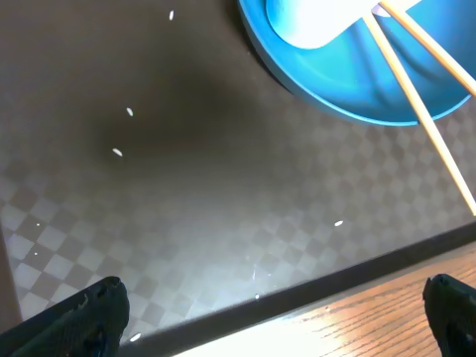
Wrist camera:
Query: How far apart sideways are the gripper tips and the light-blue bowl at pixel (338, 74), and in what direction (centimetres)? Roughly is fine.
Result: right by 5 centimetres
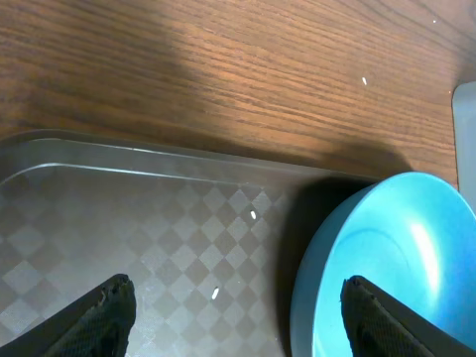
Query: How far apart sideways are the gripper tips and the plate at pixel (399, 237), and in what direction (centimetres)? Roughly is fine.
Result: right by 14 centimetres
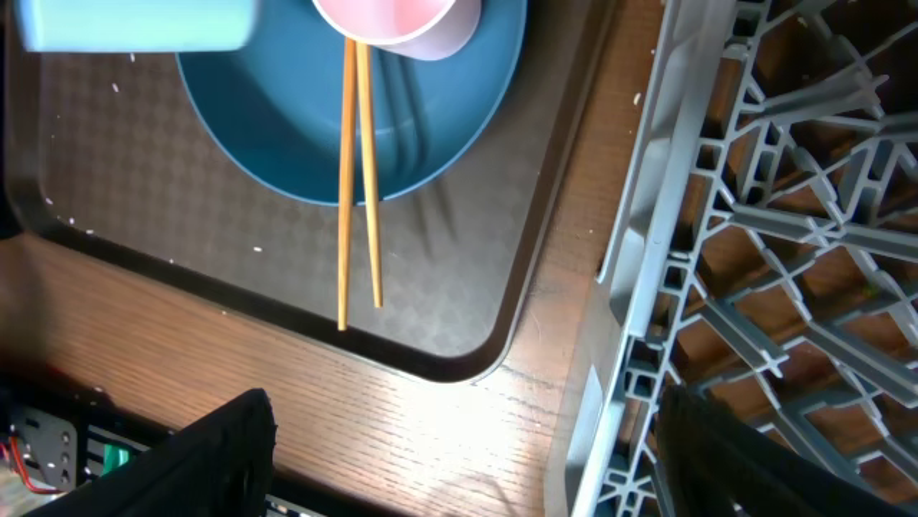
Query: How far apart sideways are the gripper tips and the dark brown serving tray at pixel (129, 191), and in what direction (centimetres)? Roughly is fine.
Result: left by 25 centimetres
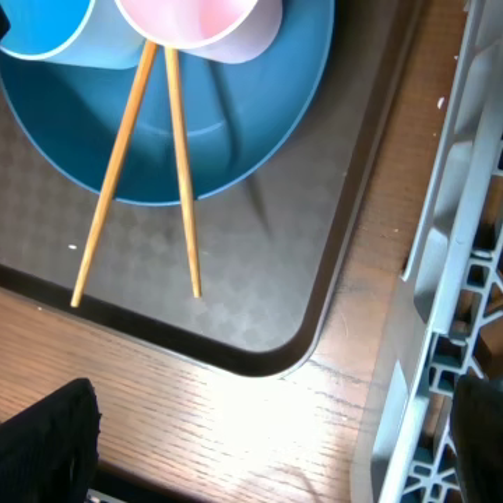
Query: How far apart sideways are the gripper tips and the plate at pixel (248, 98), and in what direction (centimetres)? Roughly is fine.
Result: left by 1 centimetre
